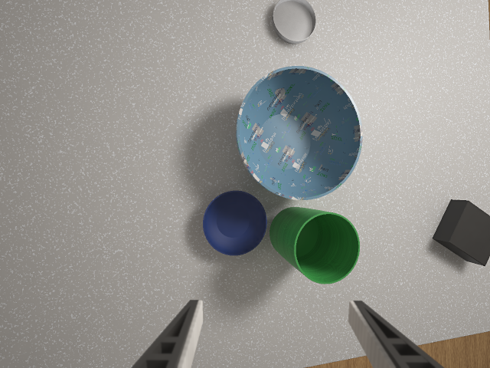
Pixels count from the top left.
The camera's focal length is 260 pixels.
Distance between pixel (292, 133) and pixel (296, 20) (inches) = 6.3
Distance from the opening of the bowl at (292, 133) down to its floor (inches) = 2.4
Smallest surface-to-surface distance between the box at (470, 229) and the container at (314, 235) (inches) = 7.6
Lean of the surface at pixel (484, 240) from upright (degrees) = 90
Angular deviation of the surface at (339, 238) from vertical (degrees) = 1
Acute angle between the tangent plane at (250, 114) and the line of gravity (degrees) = 38
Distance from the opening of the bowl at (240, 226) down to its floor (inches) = 0.8
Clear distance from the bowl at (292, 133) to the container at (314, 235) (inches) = 0.5
